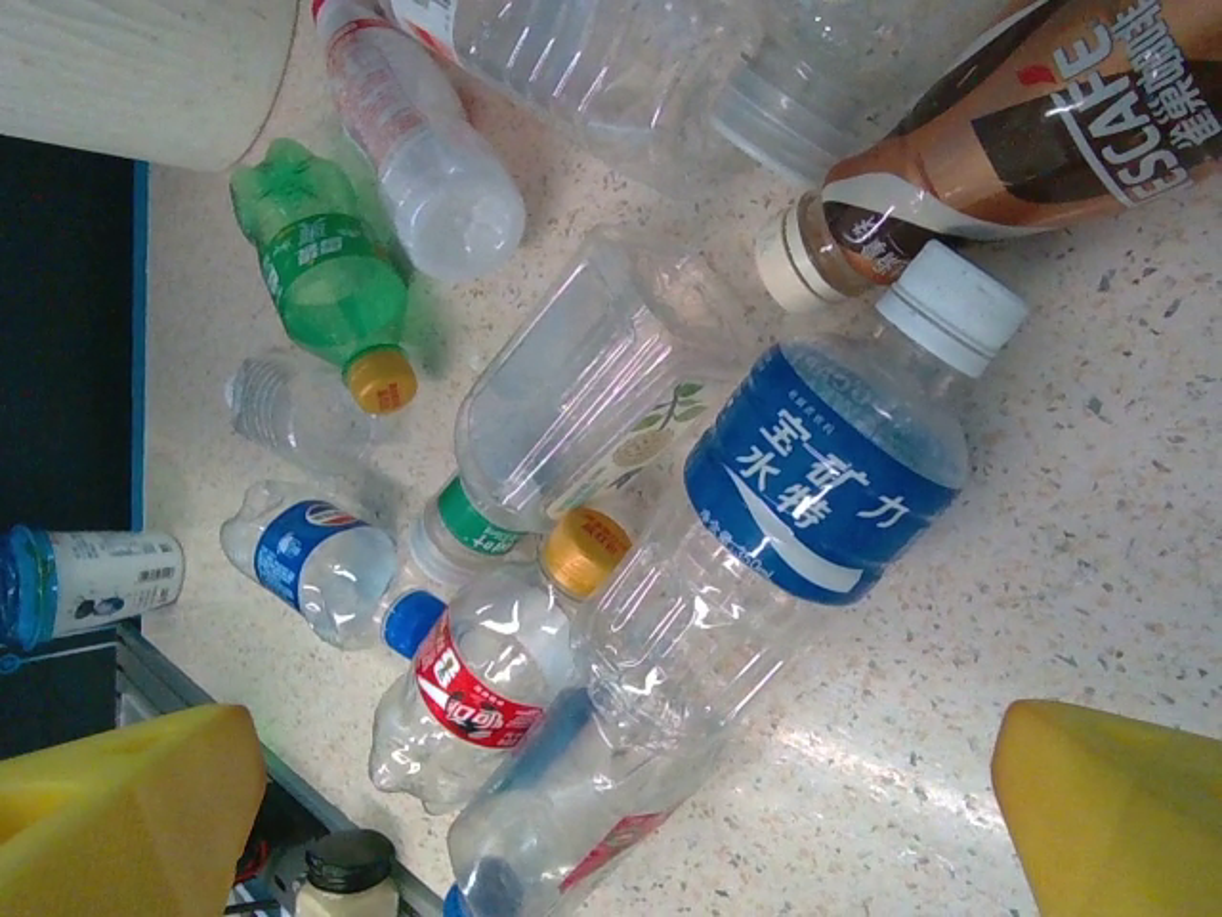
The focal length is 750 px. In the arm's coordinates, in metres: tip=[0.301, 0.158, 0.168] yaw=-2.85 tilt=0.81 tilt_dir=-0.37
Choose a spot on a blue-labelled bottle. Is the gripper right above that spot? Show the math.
Blue-labelled bottle: at (821, 480)
Going straight down, the gripper lands at: (976, 584)
Gap right in the image ≈ -0.018 m
Gap up in the image ≈ 0.030 m
Image right, in the arm's axes = (cos(yaw), sin(yaw)) = (cos(-2.85), sin(-2.85)) = (-0.958, -0.287)
Image up, in the arm's axes = (-sin(yaw), cos(yaw)) = (0.287, -0.958)
Move = gap right · image right + gap up · image up = -0.018 · (-0.958, -0.287) + 0.030 · (0.287, -0.958) = (0.026, -0.024) m
Goal = tip + move = (0.301, 0.158) + (0.026, -0.024) = (0.327, 0.134) m
Length of the move = √(0.026² + (-0.024)²) = 0.035 m
Lined up (within 0.02 m)? 0.035 ≥ 0.02, so no
